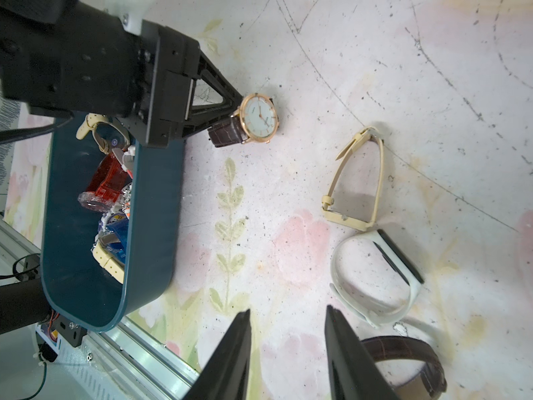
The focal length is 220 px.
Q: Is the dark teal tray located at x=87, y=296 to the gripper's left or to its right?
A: Left.
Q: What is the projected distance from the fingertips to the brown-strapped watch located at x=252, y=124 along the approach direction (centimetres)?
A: Approx. 14.4 centimetres.
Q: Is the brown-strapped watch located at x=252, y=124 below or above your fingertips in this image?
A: Above.
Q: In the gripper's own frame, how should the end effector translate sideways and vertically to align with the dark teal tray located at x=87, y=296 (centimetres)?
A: 22.6 centimetres left and 12.1 centimetres down.
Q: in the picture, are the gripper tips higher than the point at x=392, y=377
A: Yes.
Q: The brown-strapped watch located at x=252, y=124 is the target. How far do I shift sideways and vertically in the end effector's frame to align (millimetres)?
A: 32 millimetres left and 51 millimetres up.
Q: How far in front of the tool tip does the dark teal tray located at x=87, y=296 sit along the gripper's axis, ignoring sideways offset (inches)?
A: Approx. 4.5 inches.
